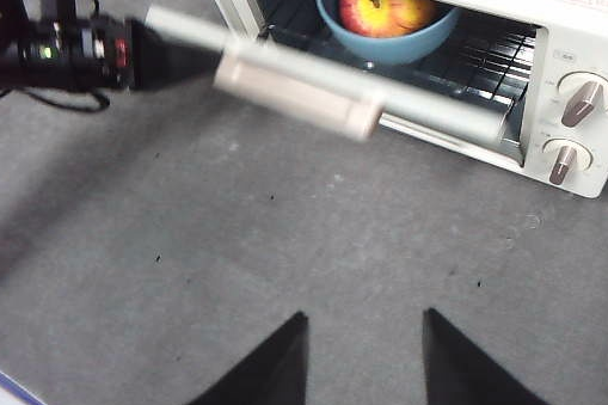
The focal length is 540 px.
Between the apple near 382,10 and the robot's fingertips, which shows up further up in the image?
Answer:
the apple near 382,10
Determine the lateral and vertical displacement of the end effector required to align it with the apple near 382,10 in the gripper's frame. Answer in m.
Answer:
0.015 m right, 0.057 m up
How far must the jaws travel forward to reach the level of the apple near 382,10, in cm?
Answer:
34.2 cm
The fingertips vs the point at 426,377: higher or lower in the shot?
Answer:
higher
